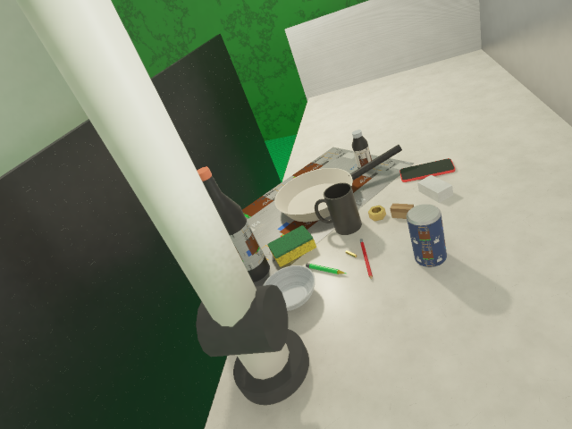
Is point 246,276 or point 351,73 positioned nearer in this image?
point 246,276

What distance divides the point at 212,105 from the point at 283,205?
2.515ft

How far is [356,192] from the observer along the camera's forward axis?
1076 mm

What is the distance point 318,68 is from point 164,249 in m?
1.248

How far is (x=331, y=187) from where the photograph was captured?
930 mm

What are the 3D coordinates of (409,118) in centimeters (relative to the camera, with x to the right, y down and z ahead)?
(46.5, -36.1, 136.1)

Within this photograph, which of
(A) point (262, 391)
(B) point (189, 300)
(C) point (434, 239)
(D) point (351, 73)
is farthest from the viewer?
(D) point (351, 73)

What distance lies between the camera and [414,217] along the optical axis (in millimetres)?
708

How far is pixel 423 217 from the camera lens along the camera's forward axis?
699 mm

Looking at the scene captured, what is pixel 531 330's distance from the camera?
0.575 metres

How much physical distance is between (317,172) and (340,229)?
0.304 m

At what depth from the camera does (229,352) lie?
23.14 inches

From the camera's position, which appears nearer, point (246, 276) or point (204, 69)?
point (246, 276)

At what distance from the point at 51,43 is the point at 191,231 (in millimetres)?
243

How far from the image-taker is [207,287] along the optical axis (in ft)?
1.730

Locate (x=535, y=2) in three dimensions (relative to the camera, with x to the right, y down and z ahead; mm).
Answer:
(737, -627, 1049)

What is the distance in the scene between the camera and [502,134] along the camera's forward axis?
1.060 meters

